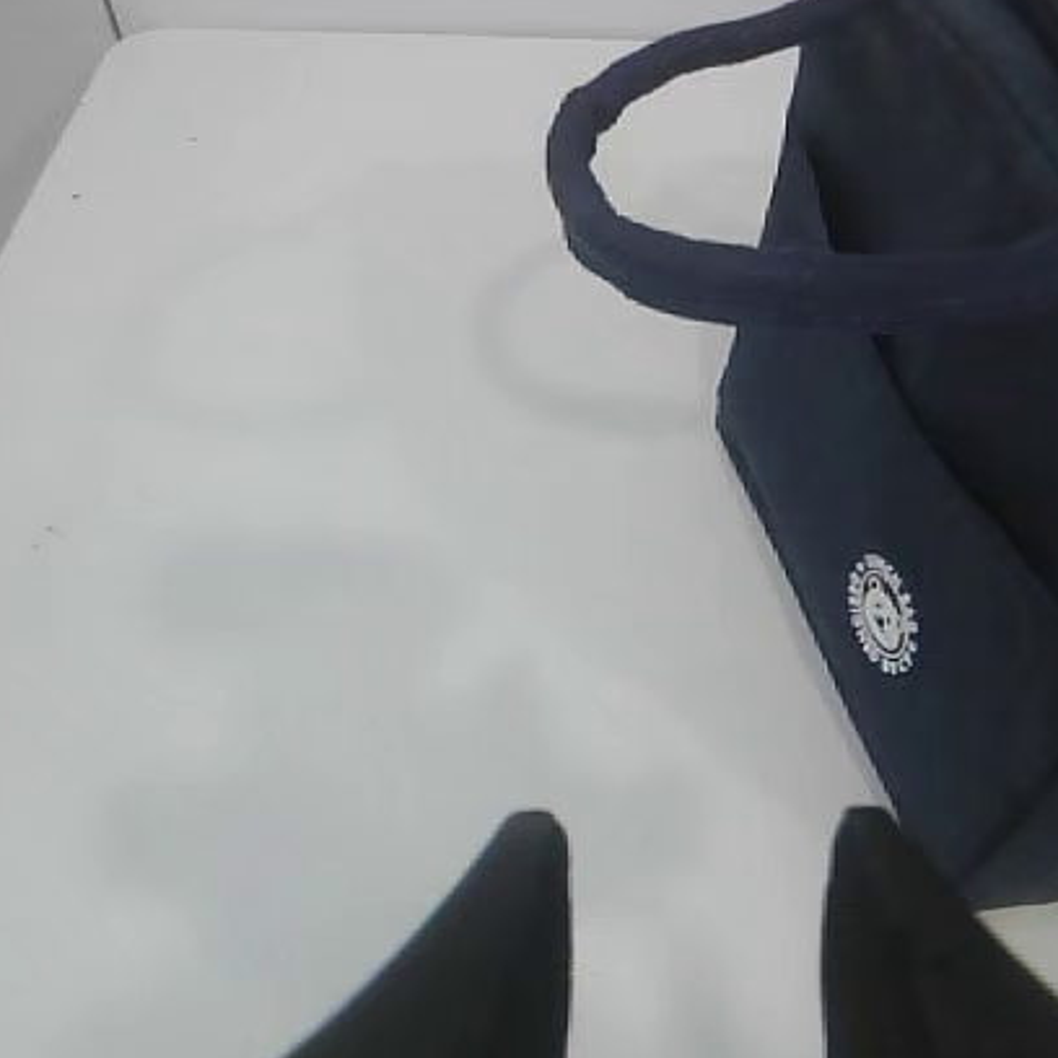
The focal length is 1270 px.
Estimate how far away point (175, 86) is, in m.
0.606
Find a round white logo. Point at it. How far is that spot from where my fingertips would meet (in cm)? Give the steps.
Where the fingertips would meet: pixel (697, 900), depth ≈ 12.0 cm
Round white logo: pixel (877, 605), depth ≈ 35.9 cm
Ahead = object depth − fingertip depth = 35.9 − 12.0 = 23.9 cm
Right of the fingertips ≈ 5.5 cm
Down from the fingertips ≈ -2.0 cm
Total distance = √(ahead² + right² + down²) = √(23.9² + 5.5² + (-2.0)²) = 24.6 cm
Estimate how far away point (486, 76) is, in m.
0.617
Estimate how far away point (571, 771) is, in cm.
38.8
